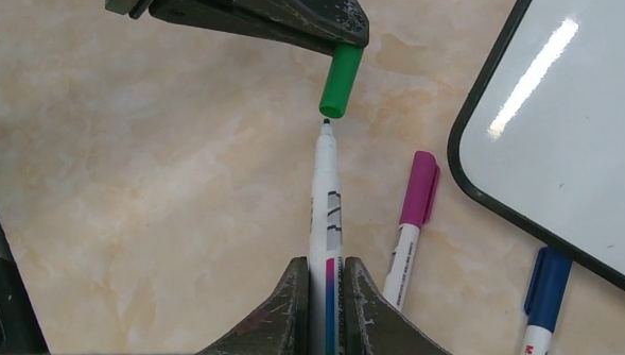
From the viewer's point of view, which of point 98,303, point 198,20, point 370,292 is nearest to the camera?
point 370,292

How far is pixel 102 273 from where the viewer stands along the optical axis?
9.30 inches

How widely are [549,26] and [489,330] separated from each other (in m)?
0.13

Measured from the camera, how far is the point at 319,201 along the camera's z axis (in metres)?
0.15

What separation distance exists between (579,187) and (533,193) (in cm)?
1.8

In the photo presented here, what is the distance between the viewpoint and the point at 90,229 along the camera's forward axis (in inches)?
9.91

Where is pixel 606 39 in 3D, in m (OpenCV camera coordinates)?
(0.112, -0.052, 0.169)

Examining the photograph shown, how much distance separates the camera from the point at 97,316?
0.737 ft

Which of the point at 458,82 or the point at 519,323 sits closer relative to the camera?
the point at 519,323

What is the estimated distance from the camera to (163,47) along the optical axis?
0.32 meters

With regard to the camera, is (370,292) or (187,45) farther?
(187,45)

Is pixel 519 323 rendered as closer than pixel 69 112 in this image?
Yes

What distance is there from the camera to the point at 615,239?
0.17 metres

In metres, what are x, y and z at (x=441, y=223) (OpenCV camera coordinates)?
(0.064, 0.023, 0.221)

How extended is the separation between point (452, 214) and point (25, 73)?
0.29 meters

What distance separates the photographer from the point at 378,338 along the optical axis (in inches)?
3.16

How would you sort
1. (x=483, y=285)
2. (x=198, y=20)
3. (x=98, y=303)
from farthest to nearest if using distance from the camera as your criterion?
1. (x=98, y=303)
2. (x=483, y=285)
3. (x=198, y=20)

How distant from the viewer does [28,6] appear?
36.4cm

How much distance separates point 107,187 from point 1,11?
203 millimetres

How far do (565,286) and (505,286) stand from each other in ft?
0.08

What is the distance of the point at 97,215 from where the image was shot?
255 mm

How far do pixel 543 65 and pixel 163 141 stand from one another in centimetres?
20.4

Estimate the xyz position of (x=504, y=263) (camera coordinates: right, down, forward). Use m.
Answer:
(0.090, 0.040, 0.206)
